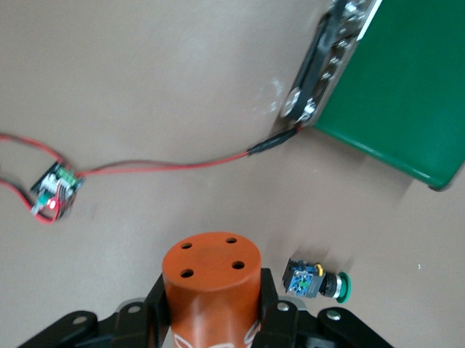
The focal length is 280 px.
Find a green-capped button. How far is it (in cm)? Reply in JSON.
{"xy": [317, 280], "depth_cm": 33.8}
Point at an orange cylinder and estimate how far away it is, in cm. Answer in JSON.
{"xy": [211, 269], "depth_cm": 12.1}
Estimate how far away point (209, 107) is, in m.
0.30
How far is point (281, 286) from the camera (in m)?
0.37
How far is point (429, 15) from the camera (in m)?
0.23
